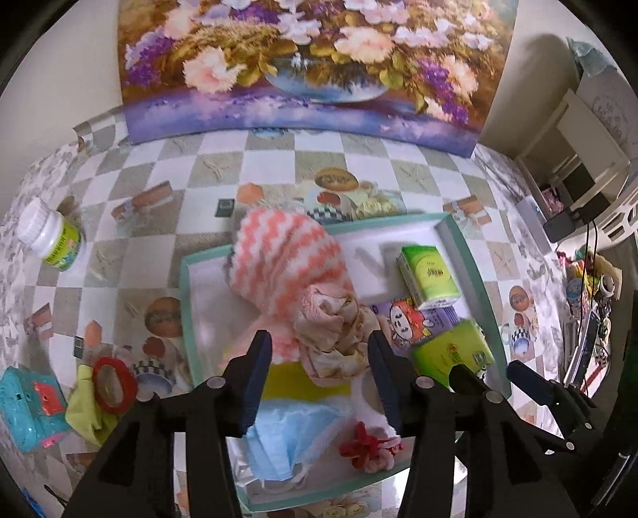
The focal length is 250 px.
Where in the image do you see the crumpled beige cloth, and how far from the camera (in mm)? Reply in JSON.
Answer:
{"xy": [339, 339], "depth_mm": 154}

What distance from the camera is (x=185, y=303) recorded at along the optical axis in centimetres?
18.4

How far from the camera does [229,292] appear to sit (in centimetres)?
21.6

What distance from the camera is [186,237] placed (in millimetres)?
232

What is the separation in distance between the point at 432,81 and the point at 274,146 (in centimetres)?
25.9

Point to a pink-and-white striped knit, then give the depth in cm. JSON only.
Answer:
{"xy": [287, 259], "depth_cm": 17.3}

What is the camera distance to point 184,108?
9.93 inches

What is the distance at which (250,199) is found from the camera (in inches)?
10.14

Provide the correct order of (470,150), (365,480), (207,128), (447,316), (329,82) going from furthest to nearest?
(470,150) → (207,128) → (329,82) → (447,316) → (365,480)

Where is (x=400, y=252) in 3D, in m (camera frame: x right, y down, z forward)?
(0.084, -0.022, 0.238)

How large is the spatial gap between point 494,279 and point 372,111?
29.4 centimetres

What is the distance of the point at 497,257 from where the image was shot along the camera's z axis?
0.285 metres

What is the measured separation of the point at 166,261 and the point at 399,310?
0.237m

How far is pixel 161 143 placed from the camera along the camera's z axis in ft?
0.912

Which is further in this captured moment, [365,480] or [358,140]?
[358,140]

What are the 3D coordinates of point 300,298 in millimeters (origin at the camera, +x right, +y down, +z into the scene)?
(-12, 16, 158)

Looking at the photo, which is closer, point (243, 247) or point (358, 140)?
point (243, 247)

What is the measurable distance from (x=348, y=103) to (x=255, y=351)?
339 millimetres

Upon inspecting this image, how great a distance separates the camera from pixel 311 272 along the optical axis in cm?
17.5

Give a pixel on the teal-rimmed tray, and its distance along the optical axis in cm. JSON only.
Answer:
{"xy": [186, 303], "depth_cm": 18.5}
